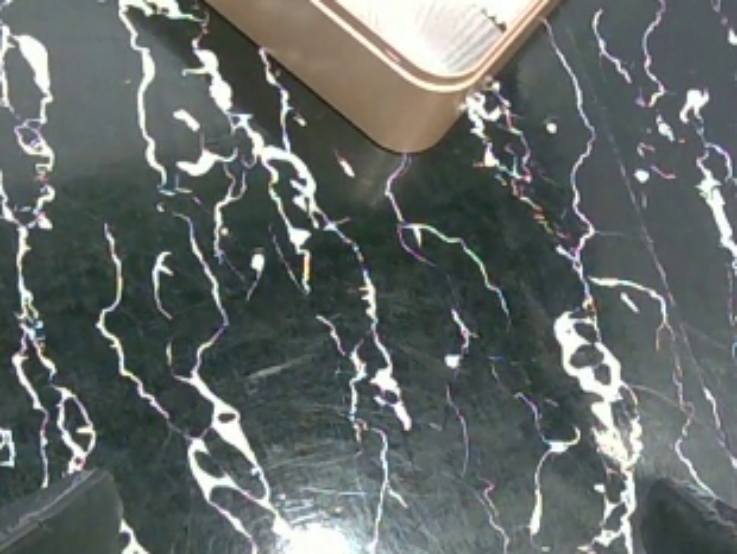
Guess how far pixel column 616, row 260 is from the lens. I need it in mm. 424 millimeters
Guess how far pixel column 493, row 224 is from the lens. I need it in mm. 415 millimeters
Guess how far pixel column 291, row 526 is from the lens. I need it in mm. 350 millimeters
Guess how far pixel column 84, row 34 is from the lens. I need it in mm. 400 millimeters
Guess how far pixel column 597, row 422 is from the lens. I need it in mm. 395 millimeters
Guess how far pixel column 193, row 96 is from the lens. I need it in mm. 402 millimeters
